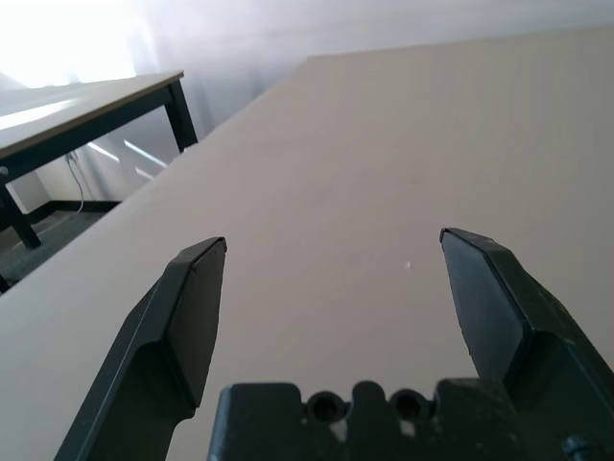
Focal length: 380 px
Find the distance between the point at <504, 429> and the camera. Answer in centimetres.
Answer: 5.6
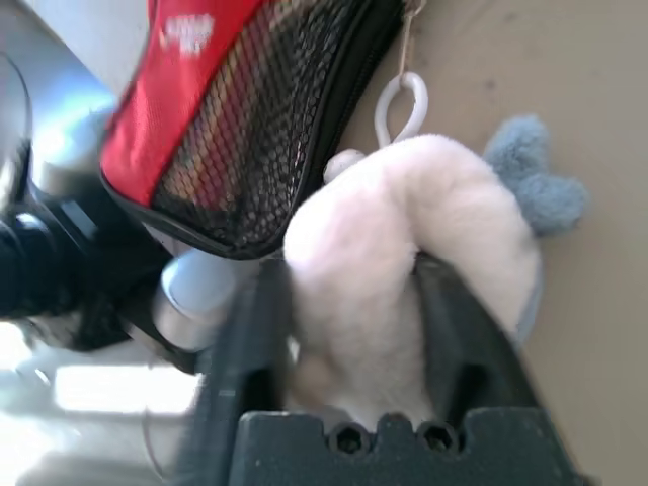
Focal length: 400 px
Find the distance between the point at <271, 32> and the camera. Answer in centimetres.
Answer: 15.1
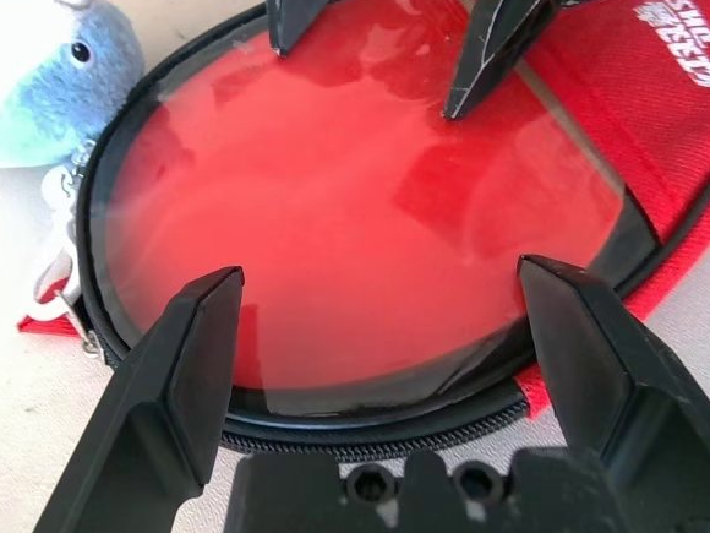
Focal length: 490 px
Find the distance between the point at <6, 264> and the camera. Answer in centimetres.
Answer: 19.2
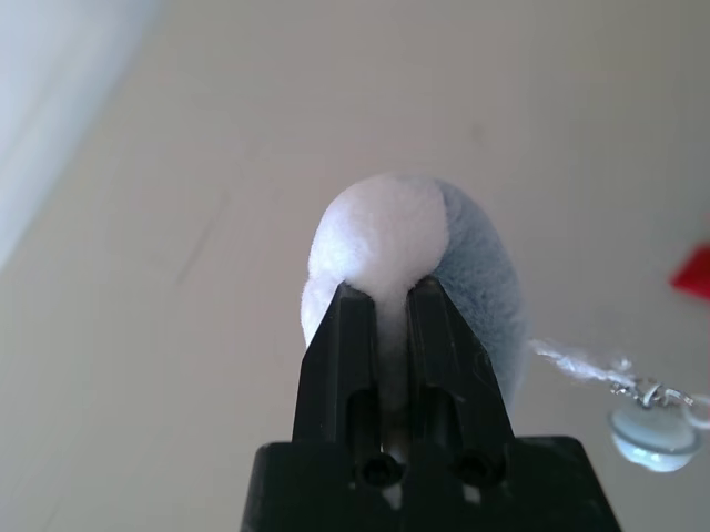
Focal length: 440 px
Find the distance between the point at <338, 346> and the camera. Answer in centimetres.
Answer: 9.4
